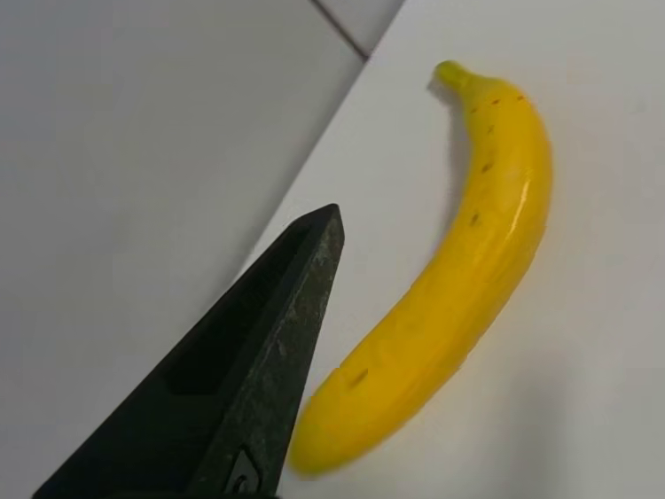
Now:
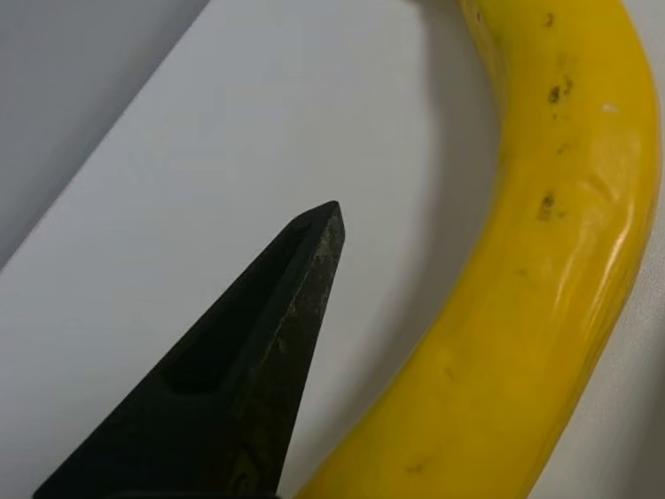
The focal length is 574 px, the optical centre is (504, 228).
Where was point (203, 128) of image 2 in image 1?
[336, 179]
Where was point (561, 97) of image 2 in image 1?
[488, 169]
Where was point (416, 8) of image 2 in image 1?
[448, 107]
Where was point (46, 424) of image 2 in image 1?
hidden
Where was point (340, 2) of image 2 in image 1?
[404, 104]
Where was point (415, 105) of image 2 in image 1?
[444, 160]
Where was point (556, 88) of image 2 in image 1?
[486, 164]
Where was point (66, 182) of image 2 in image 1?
[272, 210]
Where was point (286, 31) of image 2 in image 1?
[376, 123]
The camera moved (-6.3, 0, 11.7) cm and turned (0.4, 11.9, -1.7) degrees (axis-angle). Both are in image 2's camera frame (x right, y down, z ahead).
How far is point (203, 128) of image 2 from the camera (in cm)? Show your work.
Match in image 1: (336, 179)
Lens distortion: small
Without the rotation = (336, 179) rotated by (-0.4, -11.9, 1.7) degrees = (198, 172)
Disparity in y = 172 - 128 = 44 px
Pixels from centre = 172 - 228 = -56 px
Depth = (focal length · move down - pixels from centre · move ahead) / disparity = (574 · 0 - (-56) · 11.7) / 44 = (0 - (-655.2)) / 44 = 655.2 / 44 = 14.9 cm
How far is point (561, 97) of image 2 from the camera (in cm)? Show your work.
Match in image 1: (488, 169)
Lens distortion: small
Without the rotation = (488, 169) rotated by (-0.4, -11.9, 1.7) degrees = (368, 169)
Disparity in x = 368 - 561 = -193 px
Pixels from centre = 368 - 504 = -136 px
Depth = (focal length · move right - pixels from centre · move ahead) / disparity = (574 · (-6.3) - (-136) · 11.7) / (-193) = (-3616.2 - (-1591.2)) / (-193) = -2025 / (-193) = 10.5 cm
